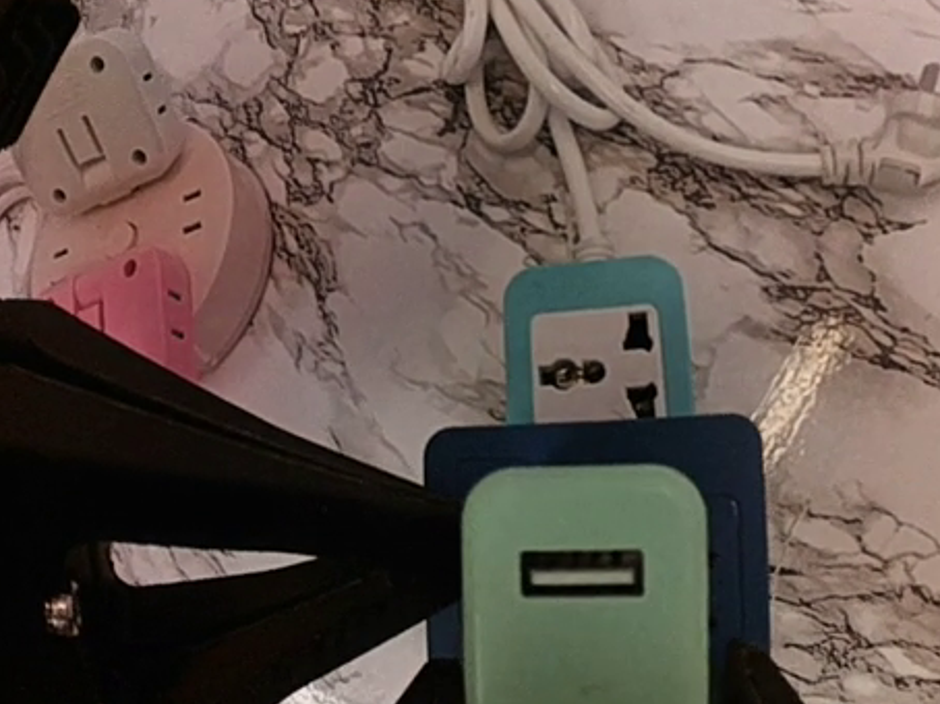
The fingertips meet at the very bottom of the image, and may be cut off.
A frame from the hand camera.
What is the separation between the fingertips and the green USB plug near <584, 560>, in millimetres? about 24 millimetres
